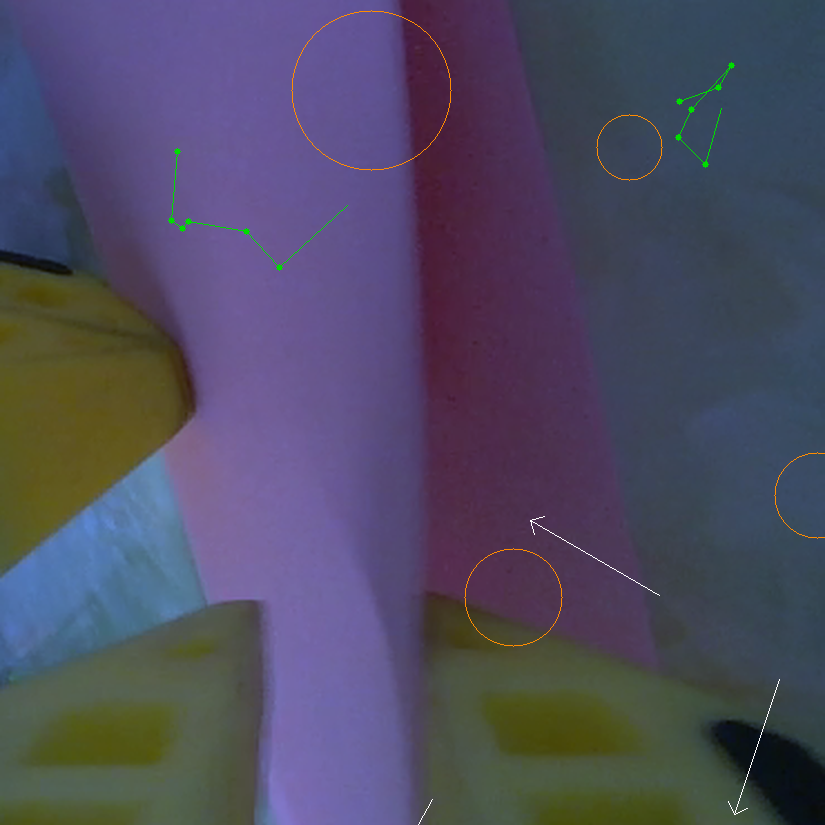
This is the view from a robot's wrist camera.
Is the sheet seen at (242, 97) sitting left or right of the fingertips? Left, judging by the image.
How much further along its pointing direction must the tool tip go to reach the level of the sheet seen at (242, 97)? 3.7 centimetres more.
